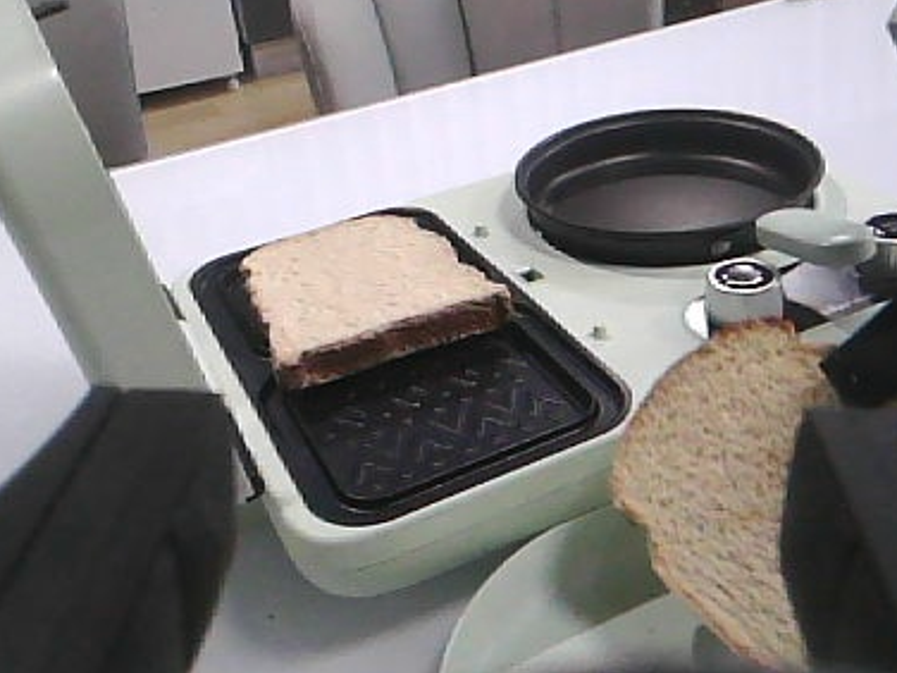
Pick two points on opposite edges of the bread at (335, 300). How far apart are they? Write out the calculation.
Real span ≈ 9.5 cm
Endpoints: (262, 324), (458, 262)
Apparent span = √((458 - 262)² + (324 - 262)²) = 206 px
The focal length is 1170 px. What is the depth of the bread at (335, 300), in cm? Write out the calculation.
Depth = focal length · real span / apparent span = 1170 · 9.5 / 206 = 54.0 cm
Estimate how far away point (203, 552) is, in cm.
9.9
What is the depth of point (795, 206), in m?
0.581
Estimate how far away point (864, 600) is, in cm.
9.1
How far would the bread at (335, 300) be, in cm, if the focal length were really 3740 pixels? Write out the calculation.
Depth = focal length · real span / apparent span = 3740 · 9.5 / 206 = 172.5 cm
